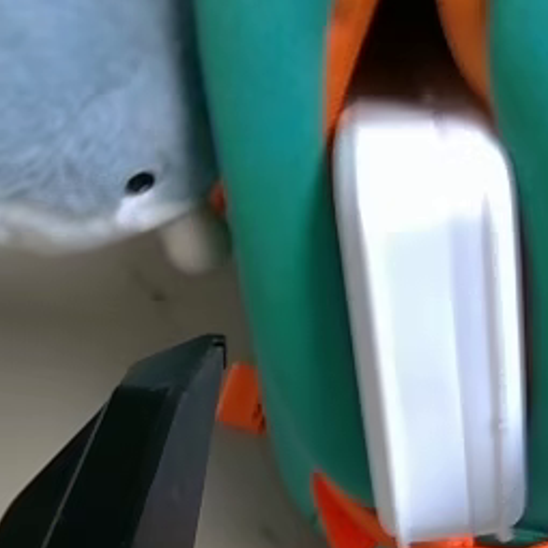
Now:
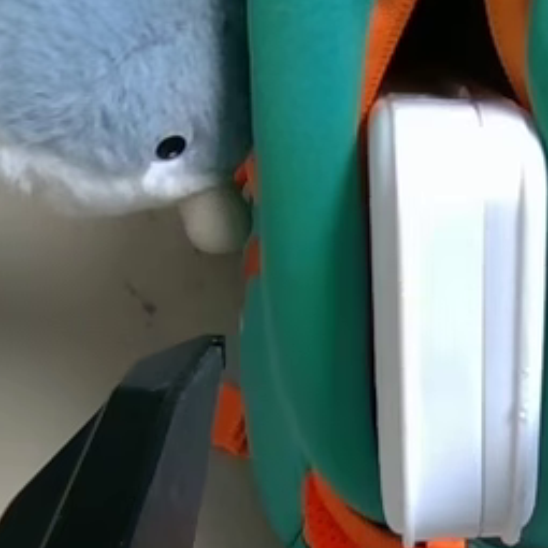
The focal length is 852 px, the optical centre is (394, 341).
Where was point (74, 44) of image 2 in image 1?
[30, 97]
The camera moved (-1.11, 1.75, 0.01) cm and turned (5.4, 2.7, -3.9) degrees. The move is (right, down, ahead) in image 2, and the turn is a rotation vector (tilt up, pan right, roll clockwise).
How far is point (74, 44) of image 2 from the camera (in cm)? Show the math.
In image 1: (30, 97)
Lens distortion: small
Without the rotation = (30, 97) rotated by (-5.4, -2.7, 3.9) degrees = (6, 152)
Shift in y = 152 − 44 = 108 px
Pixels from centre = 152 − 341 = -189 px
Depth = (focal length × move down − pixels from centre × move ahead) ÷ shift = (852 × 1.75 − (-189) × 0.01) ÷ 108 = (1491 − (-1.89)) ÷ 108 = 1492.89 ÷ 108 = 13.8 cm
